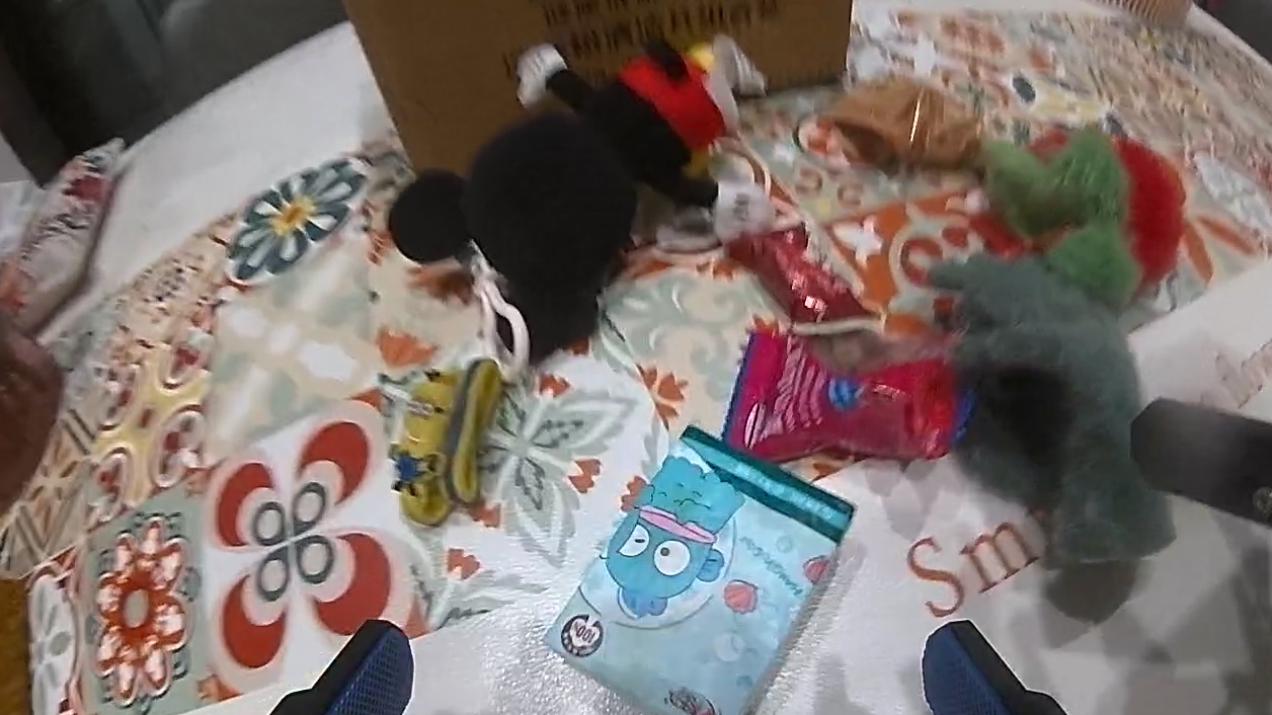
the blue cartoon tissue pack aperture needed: 2.0 in
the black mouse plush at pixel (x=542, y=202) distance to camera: 7.6 in
